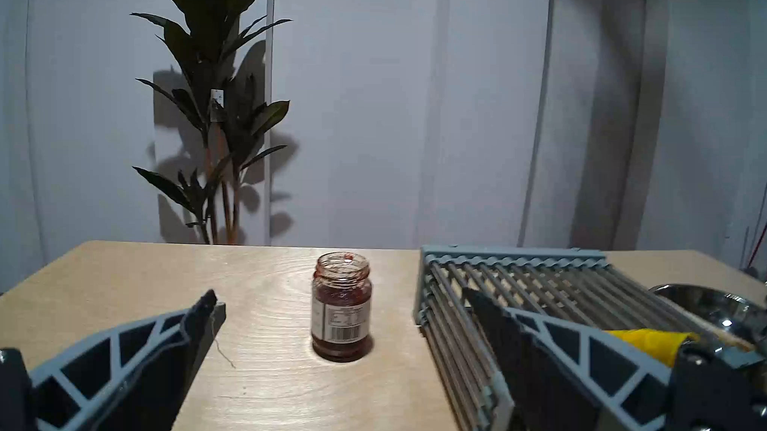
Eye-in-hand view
<question>Is the small red-filled jar small enough across to fit a 30 mm opening?</question>
<answer>no</answer>
<question>What size is the small red-filled jar along its longest edge? Answer in millimeters. Number only.</question>
<answer>105</answer>
